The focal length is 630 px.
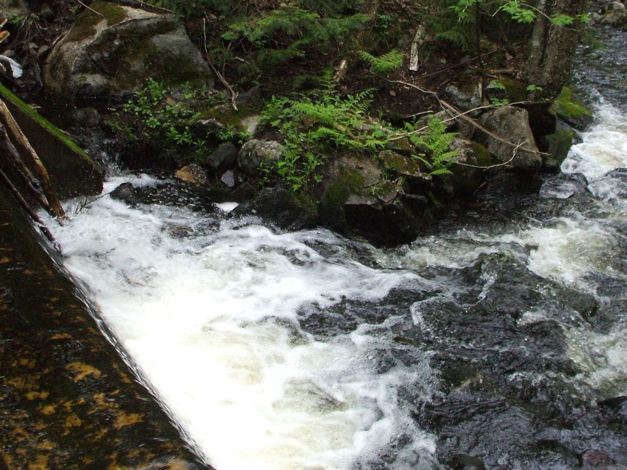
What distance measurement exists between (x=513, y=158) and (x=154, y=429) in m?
6.43

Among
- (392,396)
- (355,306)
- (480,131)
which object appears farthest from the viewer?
(480,131)

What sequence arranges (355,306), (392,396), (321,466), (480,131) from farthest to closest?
(480,131), (355,306), (392,396), (321,466)

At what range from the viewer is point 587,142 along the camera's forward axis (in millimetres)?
9996

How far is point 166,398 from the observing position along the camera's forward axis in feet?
14.8

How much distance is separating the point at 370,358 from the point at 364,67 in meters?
5.45

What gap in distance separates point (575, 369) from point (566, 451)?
3.35ft

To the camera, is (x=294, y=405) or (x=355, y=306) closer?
(x=294, y=405)

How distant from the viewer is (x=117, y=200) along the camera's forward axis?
7.32 meters

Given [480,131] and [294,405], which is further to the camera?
[480,131]

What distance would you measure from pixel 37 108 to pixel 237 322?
487cm

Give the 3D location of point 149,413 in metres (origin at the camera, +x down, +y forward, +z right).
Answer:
(0.93, 3.25, -0.86)

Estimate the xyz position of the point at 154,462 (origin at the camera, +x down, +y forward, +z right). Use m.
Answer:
(1.07, 2.92, -0.75)

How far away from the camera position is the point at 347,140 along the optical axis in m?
7.42

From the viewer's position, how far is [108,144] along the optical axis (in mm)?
8047

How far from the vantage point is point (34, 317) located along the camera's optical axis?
3666 mm

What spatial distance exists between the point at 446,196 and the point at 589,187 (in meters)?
2.23

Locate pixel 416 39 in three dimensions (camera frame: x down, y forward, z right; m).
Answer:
(-3.15, 10.10, 1.64)

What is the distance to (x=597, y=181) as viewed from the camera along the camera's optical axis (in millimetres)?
8935

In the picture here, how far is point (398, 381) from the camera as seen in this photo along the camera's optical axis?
516 centimetres

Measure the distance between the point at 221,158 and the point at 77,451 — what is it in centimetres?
543

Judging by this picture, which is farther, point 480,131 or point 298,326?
point 480,131

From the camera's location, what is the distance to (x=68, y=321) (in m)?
3.75
